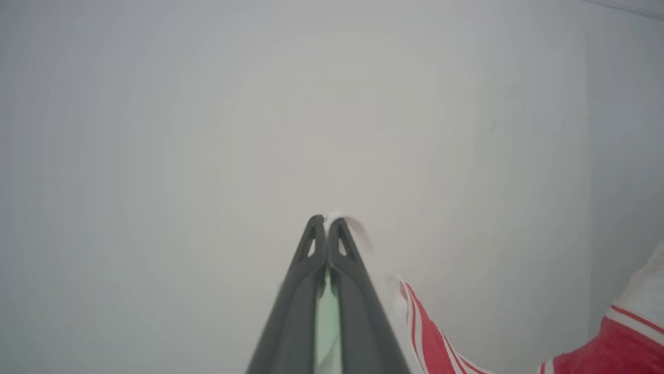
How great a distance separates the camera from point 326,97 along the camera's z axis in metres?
0.405

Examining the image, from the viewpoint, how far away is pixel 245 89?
14.71 inches

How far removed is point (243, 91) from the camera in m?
0.373
